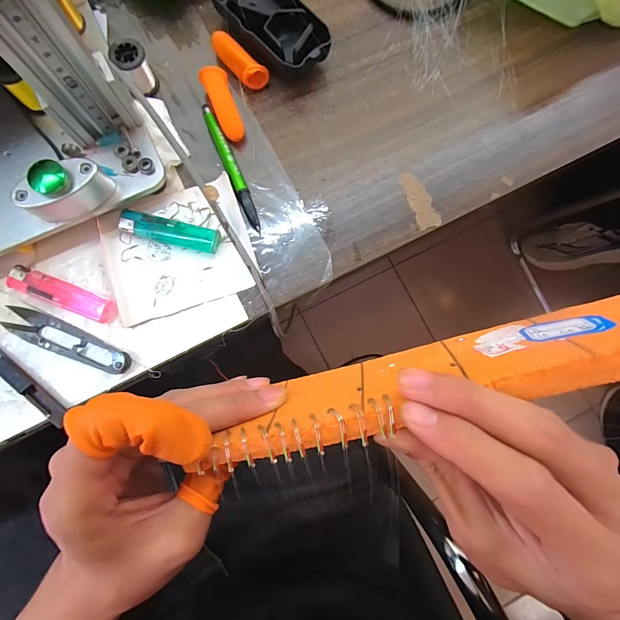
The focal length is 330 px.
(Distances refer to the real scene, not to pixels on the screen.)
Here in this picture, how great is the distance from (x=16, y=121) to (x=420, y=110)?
12.86 inches

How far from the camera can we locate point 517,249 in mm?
965

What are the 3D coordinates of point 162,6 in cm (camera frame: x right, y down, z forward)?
(-13.1, -26.9, 29.6)

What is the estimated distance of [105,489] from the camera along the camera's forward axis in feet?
0.43

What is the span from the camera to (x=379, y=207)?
28.1cm

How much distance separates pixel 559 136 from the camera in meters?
0.30

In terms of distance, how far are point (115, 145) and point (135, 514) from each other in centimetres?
25.0

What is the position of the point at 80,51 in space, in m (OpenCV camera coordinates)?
(-0.136, -0.153, 0.197)

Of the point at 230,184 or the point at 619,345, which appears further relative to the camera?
the point at 230,184

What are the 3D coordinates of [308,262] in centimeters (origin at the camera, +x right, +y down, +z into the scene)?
(-0.1, -3.9, 27.3)

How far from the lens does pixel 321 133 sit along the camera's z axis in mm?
291

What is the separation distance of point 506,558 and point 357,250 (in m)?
0.21

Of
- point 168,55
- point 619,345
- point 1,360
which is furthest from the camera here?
point 168,55

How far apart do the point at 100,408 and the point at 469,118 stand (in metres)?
0.35

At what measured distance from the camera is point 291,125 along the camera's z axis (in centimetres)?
29.1

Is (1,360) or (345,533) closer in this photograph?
(1,360)

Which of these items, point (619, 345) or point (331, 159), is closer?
point (619, 345)

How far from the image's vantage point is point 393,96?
0.30m

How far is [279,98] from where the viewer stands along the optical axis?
293 millimetres

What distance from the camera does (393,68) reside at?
298 mm

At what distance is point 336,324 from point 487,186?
69.4 centimetres

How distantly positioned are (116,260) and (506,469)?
28.2 centimetres

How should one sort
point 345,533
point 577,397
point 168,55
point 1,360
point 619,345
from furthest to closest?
point 577,397, point 345,533, point 168,55, point 1,360, point 619,345
